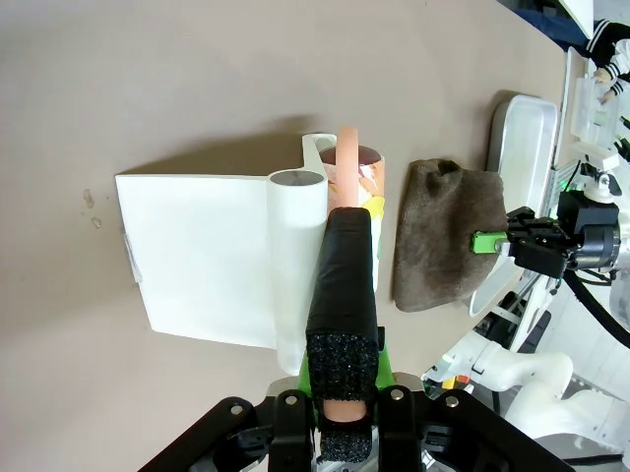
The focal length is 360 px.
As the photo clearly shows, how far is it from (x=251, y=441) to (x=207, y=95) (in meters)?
0.17

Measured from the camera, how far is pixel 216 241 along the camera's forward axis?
0.17 metres

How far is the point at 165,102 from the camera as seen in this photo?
170mm

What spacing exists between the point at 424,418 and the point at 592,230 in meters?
0.36

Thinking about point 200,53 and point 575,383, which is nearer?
point 200,53

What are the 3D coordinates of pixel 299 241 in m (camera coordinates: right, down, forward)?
(-0.007, 0.000, 0.150)

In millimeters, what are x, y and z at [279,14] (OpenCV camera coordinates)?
(-23, -141, 190)

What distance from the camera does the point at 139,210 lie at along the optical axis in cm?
17.2

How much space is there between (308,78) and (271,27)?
0.148 ft

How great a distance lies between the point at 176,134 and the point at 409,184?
232mm

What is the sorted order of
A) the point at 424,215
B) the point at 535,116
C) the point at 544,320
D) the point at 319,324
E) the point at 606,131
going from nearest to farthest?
the point at 319,324, the point at 424,215, the point at 535,116, the point at 606,131, the point at 544,320

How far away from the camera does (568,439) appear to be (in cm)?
241.0

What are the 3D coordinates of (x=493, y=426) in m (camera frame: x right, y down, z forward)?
(0.048, 0.050, 0.079)

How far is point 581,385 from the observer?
2.92 m

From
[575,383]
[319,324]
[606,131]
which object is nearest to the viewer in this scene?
[319,324]

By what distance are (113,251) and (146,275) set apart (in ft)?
0.08

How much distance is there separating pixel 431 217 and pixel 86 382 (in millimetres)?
347

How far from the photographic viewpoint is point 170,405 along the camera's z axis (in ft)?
0.81

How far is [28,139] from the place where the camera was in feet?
0.42

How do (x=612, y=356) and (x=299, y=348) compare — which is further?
(x=612, y=356)

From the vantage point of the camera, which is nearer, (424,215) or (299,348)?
(299,348)

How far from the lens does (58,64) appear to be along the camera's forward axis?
124mm

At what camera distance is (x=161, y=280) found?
0.622 ft
